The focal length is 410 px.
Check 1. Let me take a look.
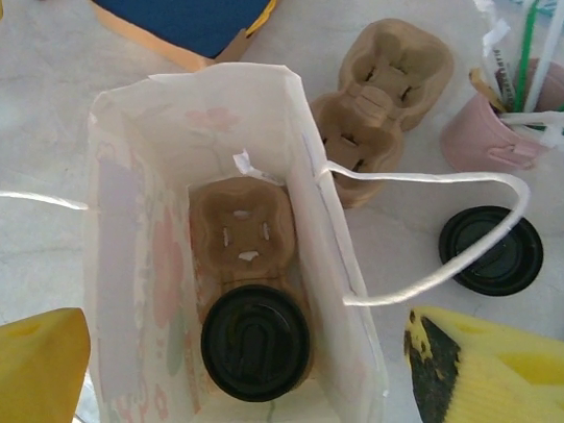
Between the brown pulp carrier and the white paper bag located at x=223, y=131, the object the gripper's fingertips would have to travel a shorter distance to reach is the white paper bag.
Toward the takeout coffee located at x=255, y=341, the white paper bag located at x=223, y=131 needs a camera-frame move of 2.5 cm to the right, 16.5 cm down and 0.0 cm back.
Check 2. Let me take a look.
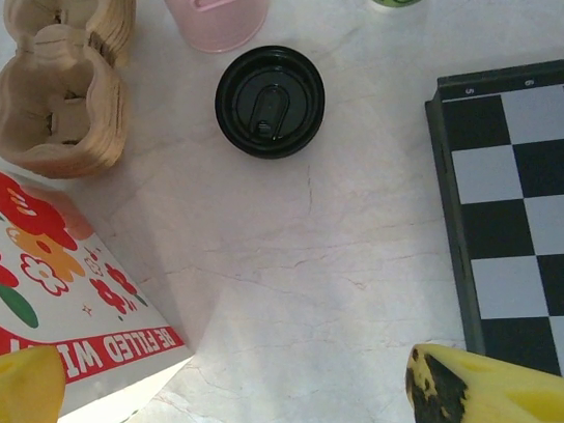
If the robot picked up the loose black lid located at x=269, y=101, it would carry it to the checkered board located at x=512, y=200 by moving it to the right in the frame.
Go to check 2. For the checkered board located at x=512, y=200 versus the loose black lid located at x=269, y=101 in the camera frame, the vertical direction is down.
